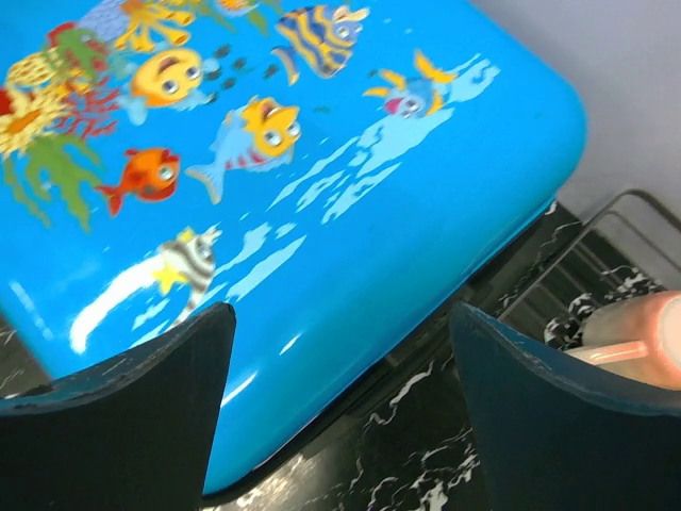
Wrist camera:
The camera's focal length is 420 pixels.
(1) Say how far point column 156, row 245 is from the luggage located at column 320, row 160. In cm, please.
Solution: 11.1
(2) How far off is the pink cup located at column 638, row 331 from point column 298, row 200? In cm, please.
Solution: 31.2
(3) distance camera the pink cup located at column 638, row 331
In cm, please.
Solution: 35.2
